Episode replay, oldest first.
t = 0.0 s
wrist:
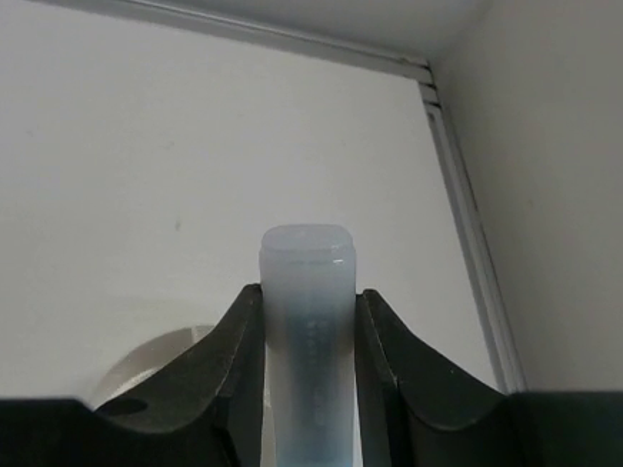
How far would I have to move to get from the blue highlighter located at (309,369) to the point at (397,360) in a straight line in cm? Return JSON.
{"result_cm": 5.4}
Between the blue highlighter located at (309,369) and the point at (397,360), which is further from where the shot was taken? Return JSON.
{"result": "blue highlighter located at (309,369)"}
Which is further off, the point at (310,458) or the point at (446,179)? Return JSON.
{"result": "point at (446,179)"}
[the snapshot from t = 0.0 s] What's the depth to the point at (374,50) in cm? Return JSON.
{"result_cm": 66.3}
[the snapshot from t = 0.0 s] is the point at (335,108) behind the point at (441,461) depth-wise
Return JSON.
{"result": true}
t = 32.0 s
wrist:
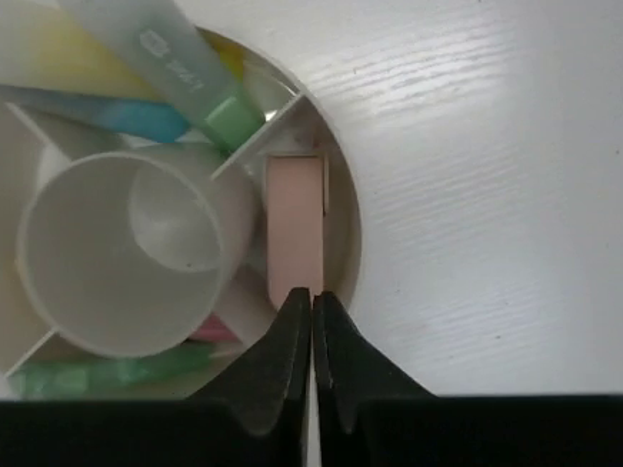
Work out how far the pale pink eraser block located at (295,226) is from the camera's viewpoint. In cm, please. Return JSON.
{"result_cm": 21.6}
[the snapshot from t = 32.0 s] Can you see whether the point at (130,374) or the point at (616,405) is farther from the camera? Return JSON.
{"result": "point at (130,374)"}
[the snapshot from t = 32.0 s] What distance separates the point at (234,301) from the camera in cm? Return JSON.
{"result_cm": 19.9}
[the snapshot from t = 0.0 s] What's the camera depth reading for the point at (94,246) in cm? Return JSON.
{"result_cm": 41.1}
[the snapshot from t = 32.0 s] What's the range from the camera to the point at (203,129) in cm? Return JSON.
{"result_cm": 20.5}
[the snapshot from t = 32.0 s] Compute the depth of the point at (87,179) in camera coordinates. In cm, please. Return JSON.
{"result_cm": 17.8}
